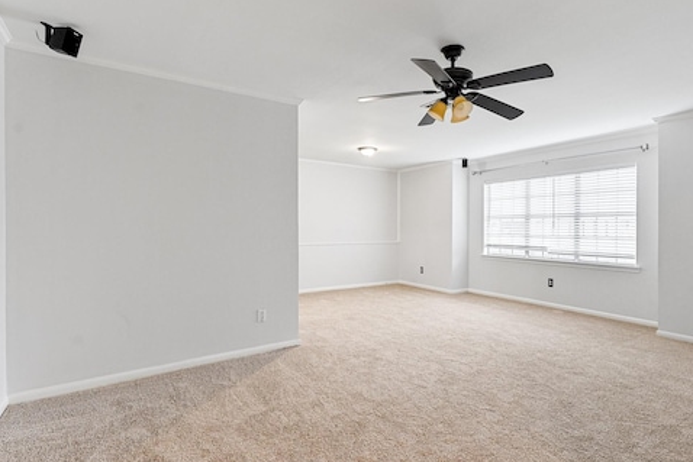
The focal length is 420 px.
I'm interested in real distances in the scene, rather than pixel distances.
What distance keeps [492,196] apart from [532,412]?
4.83 meters

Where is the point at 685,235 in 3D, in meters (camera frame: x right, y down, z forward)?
(3.54, 0.05, 4.08)

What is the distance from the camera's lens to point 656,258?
4709 mm

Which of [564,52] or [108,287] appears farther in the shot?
[108,287]

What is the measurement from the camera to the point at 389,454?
2.27m

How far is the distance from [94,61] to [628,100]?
14.8ft

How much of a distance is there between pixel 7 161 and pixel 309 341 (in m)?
2.83

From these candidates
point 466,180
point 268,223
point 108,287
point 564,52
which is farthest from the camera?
point 466,180

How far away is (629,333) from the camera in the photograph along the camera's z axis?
14.5ft

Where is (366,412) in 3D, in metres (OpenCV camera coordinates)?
(0.14, 1.20, 2.80)

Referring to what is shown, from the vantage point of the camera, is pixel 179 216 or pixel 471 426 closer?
pixel 471 426

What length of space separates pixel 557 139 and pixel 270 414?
16.0ft

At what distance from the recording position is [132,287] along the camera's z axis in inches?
138

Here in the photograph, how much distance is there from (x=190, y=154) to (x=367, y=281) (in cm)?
512

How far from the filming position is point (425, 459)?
2197 mm

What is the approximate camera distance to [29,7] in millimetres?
2620

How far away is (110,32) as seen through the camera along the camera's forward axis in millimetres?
2884

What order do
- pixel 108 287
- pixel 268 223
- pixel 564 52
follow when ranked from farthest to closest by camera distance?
pixel 268 223 → pixel 108 287 → pixel 564 52

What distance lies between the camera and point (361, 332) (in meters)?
4.82

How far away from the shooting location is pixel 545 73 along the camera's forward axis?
2338mm

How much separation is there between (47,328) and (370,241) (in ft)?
18.7

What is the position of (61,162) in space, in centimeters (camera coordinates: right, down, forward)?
(-200, -48, 325)

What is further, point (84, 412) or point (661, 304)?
point (661, 304)
